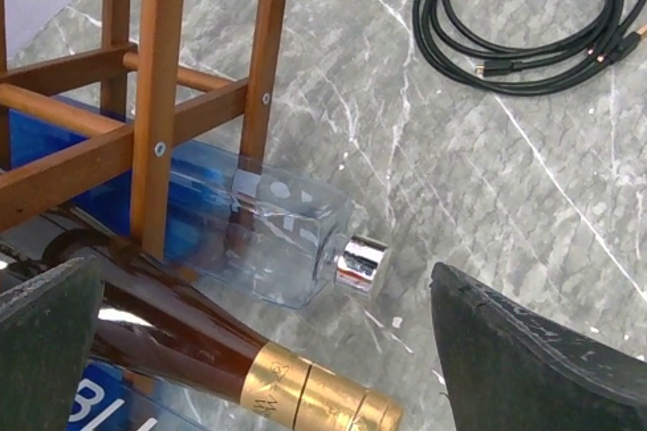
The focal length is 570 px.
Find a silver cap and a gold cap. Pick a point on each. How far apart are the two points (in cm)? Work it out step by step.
Silver cap: at (361, 263), depth ~ 31.0 cm
Gold cap: at (345, 415), depth ~ 22.4 cm
Gap across the image ~ 5.4 cm
Depth gap = 31.0 - 22.4 = 8.6 cm
Straight-line distance = sqrt(gap across the image**2 + depth gap**2) = sqrt(5.4**2 + 8.6**2) = 10.2 cm
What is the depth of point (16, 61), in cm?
55.9
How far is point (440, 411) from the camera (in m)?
0.350
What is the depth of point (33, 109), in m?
0.311
